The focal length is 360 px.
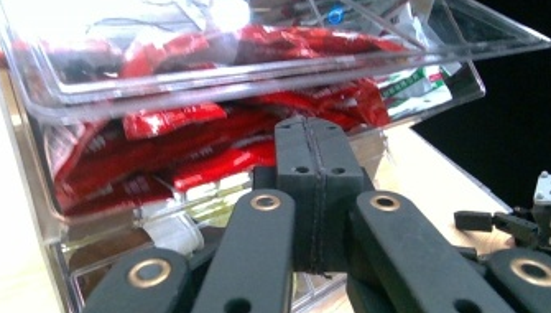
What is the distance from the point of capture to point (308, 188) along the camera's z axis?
0.09 metres

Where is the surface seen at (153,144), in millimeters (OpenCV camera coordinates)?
(-34, -3, 100)

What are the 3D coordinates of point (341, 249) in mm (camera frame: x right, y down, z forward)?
(17, 24, 92)

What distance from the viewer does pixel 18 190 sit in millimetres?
317

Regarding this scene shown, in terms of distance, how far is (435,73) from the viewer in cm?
24.2

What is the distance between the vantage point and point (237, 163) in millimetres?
101

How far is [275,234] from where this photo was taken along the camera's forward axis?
0.07 meters

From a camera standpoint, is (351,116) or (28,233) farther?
(28,233)

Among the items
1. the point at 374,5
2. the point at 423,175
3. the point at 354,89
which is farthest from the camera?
the point at 423,175

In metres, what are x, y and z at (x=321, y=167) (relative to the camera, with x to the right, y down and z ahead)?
(0.012, 0.003, 0.091)

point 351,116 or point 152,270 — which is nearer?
point 152,270

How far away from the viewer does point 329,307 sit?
0.32 meters

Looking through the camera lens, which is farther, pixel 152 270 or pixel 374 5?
pixel 374 5

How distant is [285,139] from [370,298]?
0.05 meters

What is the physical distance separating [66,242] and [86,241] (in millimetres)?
14

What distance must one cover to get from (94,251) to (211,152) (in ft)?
0.41

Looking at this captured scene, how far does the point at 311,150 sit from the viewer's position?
0.329 feet

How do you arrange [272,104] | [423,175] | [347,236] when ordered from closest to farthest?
[347,236] < [272,104] < [423,175]

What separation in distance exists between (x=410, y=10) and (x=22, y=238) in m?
0.35

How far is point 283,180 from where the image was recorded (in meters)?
0.09

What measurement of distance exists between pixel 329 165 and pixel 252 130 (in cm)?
3.1

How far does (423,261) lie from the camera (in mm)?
59
